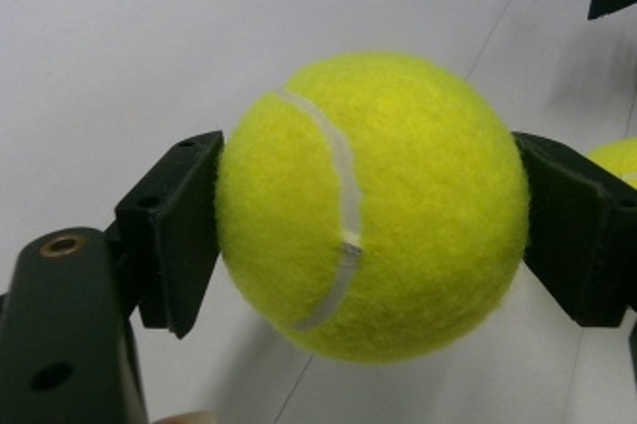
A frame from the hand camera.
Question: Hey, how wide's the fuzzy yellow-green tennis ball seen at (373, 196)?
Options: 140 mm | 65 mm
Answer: 65 mm

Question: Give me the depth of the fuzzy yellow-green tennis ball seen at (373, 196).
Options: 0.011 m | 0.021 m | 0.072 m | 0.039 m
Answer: 0.072 m

